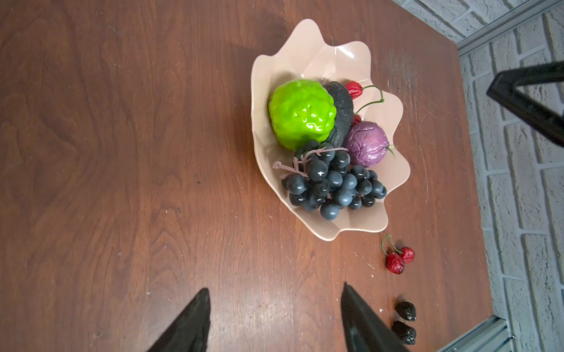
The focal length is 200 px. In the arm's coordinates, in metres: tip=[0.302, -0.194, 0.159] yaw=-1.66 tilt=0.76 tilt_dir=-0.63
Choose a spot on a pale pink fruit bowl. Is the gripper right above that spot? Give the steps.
Pale pink fruit bowl: pixel (307, 37)
Spot straight below the gripper: (218, 251)
Gap right in the image ≈ 0.092 m
Gap up in the image ≈ 0.250 m
Image right, in the arm's axes = (cos(yaw), sin(yaw)) = (cos(-1.66), sin(-1.66)) = (-0.089, -0.996)
Image up, in the arm's axes = (-sin(yaw), cos(yaw)) = (0.996, -0.089)
Move = gap right * image right + gap up * image up = 0.092 * (-0.089, -0.996) + 0.250 * (0.996, -0.089) = (0.241, -0.114) m
Goal = tip + move = (0.302, -0.194) + (0.241, -0.114) = (0.543, -0.308) m
Length of the move = sqrt(0.241^2 + (-0.114)^2) = 0.267 m
Lined up (within 0.02 m)? 0.267 >= 0.02, so no
